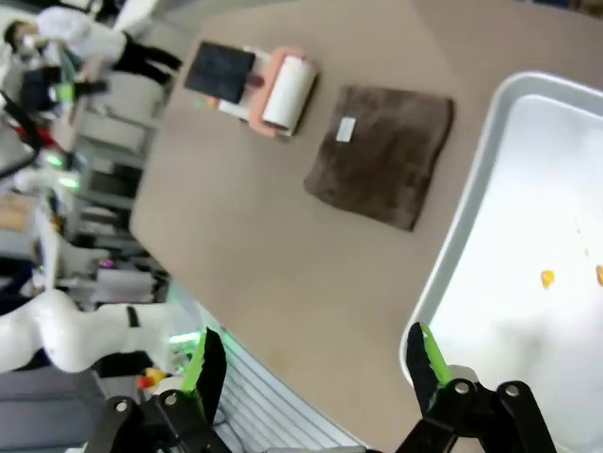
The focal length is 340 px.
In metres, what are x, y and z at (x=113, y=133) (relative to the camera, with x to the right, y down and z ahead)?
(-1.470, -0.774, 2.335)

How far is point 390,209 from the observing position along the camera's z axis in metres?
0.387

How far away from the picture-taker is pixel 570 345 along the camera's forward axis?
0.818 ft

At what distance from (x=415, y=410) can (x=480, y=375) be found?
3.45 inches

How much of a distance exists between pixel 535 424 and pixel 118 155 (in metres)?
2.282

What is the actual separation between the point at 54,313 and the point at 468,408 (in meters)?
0.686

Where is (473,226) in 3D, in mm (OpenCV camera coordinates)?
(179, -6, 329)

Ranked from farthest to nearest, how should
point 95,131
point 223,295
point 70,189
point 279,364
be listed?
point 95,131
point 70,189
point 223,295
point 279,364

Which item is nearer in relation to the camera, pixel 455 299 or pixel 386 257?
pixel 455 299

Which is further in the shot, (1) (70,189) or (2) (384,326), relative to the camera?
(1) (70,189)

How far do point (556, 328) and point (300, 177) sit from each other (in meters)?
0.382

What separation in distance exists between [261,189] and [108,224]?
1949 mm

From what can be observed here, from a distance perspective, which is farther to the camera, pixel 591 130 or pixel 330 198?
pixel 330 198

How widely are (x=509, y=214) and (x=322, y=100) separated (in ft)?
1.007

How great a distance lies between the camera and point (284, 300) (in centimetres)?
48.1

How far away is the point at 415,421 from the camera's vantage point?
1.114 feet

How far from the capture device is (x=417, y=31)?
0.394m

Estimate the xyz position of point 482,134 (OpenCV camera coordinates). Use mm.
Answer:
(201, -109, 335)

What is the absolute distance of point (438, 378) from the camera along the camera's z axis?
0.095m

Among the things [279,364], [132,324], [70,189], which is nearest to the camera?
[279,364]

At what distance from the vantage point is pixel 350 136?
1.408 ft

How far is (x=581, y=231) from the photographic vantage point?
257mm

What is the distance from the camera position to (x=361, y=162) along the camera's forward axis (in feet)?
1.371
